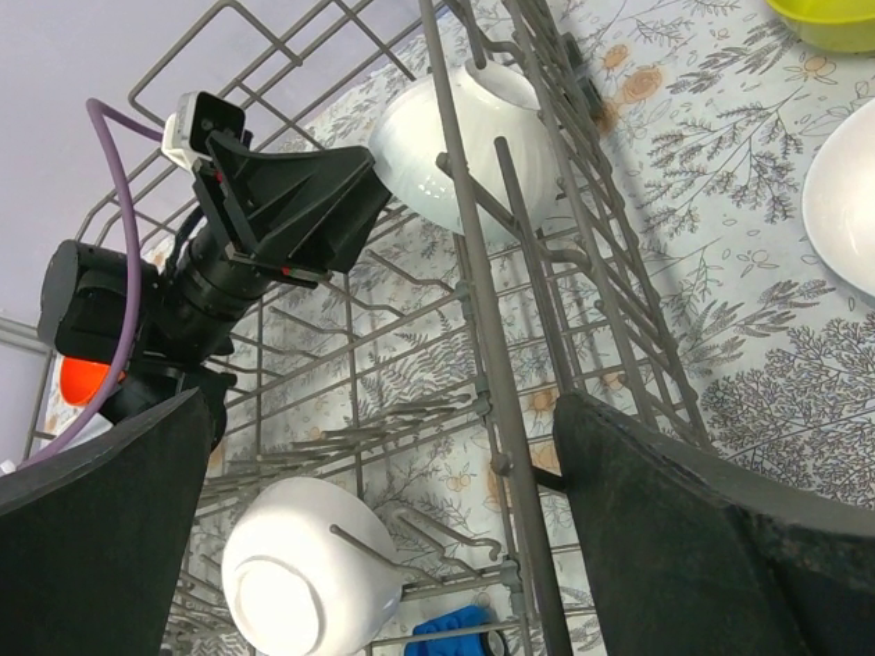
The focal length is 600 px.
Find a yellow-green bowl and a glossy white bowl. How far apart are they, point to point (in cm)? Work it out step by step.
Yellow-green bowl: pixel (846, 20), depth ≈ 31.0 cm
Glossy white bowl: pixel (314, 594), depth ≈ 31.3 cm
Offset in the image plane ≈ 40.8 cm
Depth offset = 31.3 - 31.0 = 0.3 cm
Total distance = sqrt(offset in the image plane^2 + depth offset^2) = sqrt(40.8^2 + 0.3^2) = 40.8 cm
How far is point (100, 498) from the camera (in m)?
0.093
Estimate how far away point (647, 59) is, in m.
0.430
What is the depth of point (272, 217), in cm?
34.3
